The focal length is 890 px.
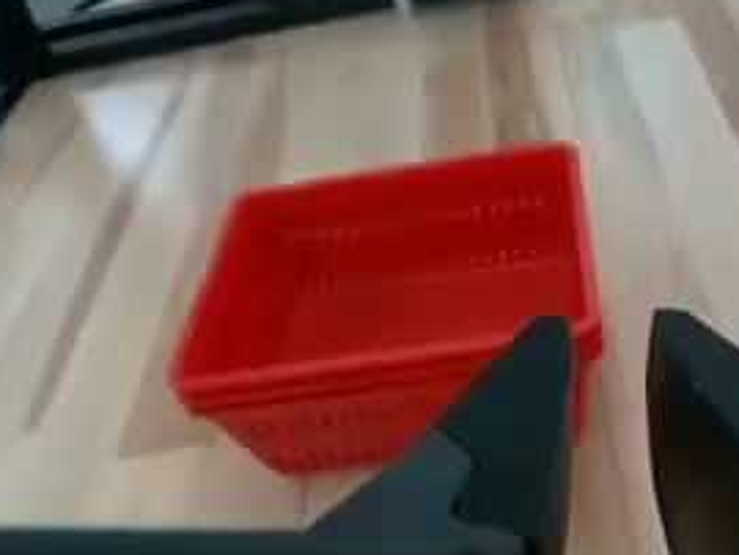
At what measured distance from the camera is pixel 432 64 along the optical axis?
2.044ft

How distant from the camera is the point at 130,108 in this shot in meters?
0.690

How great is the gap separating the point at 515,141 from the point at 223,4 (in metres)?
0.351

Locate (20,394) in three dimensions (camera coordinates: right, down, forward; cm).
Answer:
(-16.6, 5.5, 46.9)

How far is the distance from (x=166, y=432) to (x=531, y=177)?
0.649 ft

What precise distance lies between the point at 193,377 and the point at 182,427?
8.5 centimetres

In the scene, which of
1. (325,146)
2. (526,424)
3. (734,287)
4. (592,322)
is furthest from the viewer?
(325,146)

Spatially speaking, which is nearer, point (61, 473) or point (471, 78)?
point (61, 473)

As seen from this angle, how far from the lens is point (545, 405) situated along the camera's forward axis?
0.078m

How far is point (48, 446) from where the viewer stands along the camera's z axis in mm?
437

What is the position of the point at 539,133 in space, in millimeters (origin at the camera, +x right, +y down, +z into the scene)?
(102, -86, 520)

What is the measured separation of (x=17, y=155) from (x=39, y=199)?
79mm

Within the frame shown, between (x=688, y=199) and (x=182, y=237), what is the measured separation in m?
0.287

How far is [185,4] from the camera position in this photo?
76.8 centimetres

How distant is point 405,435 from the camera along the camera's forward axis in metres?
0.346

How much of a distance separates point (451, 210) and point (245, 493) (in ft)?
0.485

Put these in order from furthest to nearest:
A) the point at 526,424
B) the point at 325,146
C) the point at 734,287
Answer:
the point at 325,146
the point at 734,287
the point at 526,424

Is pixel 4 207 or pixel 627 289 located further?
pixel 4 207

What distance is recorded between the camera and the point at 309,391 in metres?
0.328

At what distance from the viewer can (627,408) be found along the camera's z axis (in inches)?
13.94

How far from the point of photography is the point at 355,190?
1.336ft

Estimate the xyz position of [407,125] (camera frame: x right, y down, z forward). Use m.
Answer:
(0.026, -0.098, 0.568)
